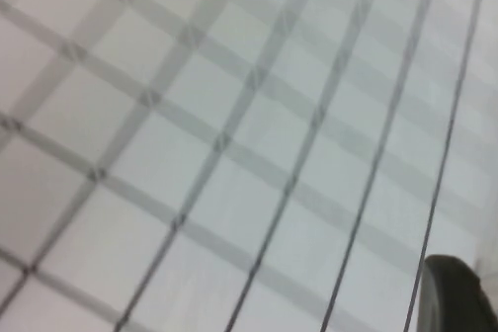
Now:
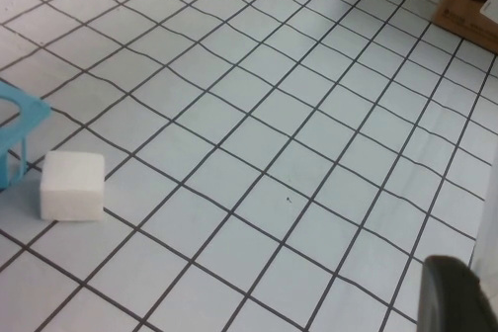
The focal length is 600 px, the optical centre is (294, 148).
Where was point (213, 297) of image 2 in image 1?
[114, 97]
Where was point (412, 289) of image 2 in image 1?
[348, 100]
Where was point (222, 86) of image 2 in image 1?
out of view
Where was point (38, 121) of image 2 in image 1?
out of view
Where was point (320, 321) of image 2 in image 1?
[245, 130]
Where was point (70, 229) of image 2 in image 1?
out of view
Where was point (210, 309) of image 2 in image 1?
[111, 111]
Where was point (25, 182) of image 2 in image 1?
out of view
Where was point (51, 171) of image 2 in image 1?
out of view
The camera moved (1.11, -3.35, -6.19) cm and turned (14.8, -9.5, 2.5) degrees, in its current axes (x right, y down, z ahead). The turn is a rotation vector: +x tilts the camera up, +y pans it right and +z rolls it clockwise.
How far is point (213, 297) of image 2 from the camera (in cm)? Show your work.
Same point in image 1: (114, 97)
Lens distortion: small
Without the rotation = (114, 97) rotated by (-14.8, 9.5, -2.5) degrees = (218, 258)
Disparity in y = 258 - 297 = -39 px
Pixels from centre = 258 - 148 = 110 px
Depth = (focal length × move down - pixels from centre × move ahead) / disparity = (600 × (-3.35) - 110 × (-6.19)) / (-39) = (-2010 - (-680.9)) / (-39) = -1329.1 / (-39) = 34.1 cm
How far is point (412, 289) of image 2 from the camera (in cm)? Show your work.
Same point in image 1: (348, 100)
Lens distortion: small
Without the rotation = (348, 100) rotated by (-14.8, 9.5, -2.5) degrees = (454, 253)
Disparity in x = 454 - 412 = 42 px
Pixels from centre = 454 - 294 = 160 px
Depth = (focal length × move right - pixels from centre × move ahead) / disparity = (600 × 1.11 - 160 × (-6.19)) / 42 = (666 - (-990.4)) / 42 = 1656.4 / 42 = 39.4 cm
